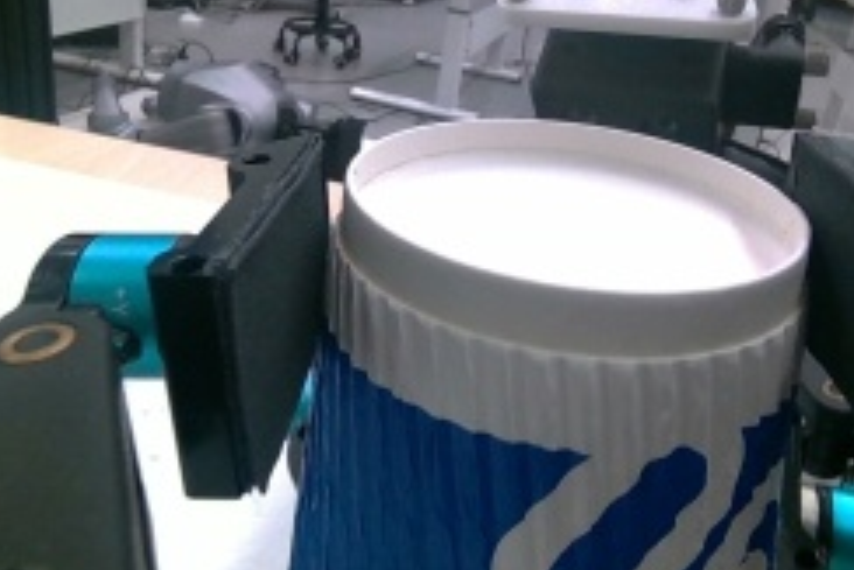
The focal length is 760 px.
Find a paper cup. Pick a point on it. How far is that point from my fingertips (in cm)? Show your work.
Where the fingertips would meet: at (555, 231), depth ≈ 11.4 cm
Paper cup: at (558, 354), depth ≈ 7.2 cm
Ahead = object depth − fingertip depth = 7.2 − 11.4 = -4.2 cm
Right of the fingertips ≈ -0.3 cm
Down from the fingertips ≈ 0.9 cm
Straight-line distance = √(ahead² + right² + down²) = √((-4.2)² + (-0.3)² + 0.9²) = 4.3 cm
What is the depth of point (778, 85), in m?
0.165
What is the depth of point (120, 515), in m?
0.050
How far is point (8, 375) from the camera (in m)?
0.062
